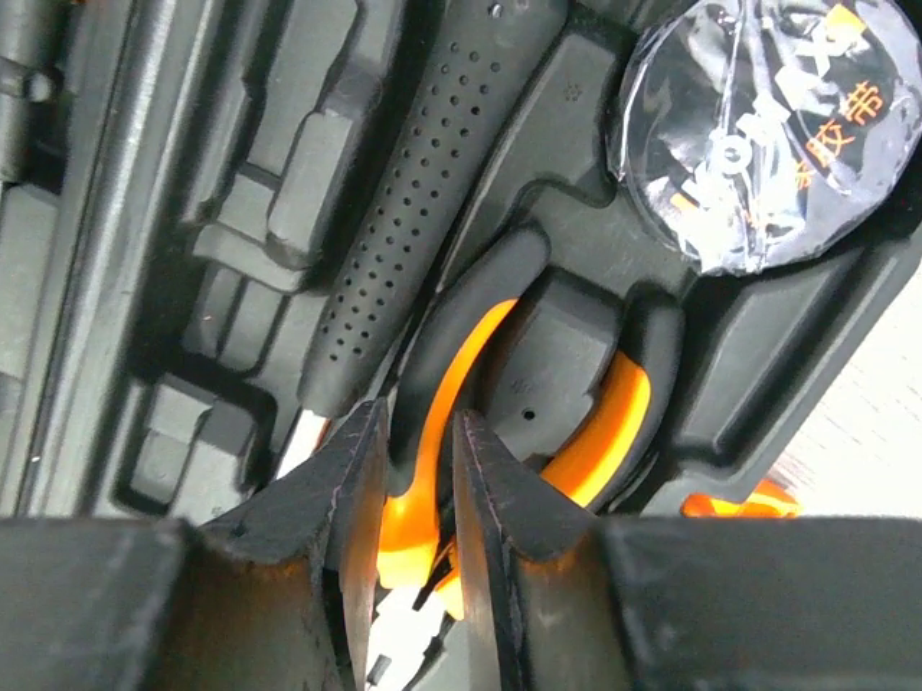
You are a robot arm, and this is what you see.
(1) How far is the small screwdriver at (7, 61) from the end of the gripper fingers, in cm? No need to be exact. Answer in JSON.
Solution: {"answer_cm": 11}
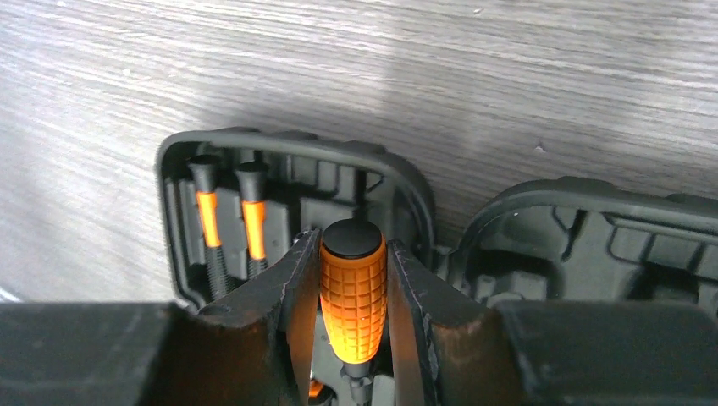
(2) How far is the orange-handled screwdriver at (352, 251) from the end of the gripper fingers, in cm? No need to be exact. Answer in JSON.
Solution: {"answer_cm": 2}
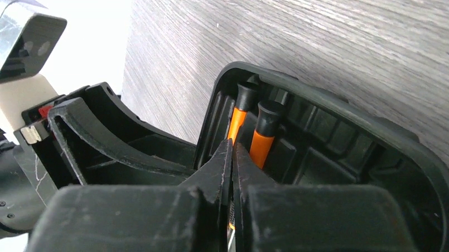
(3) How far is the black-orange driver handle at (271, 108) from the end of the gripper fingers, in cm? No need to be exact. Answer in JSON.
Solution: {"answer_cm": 4}
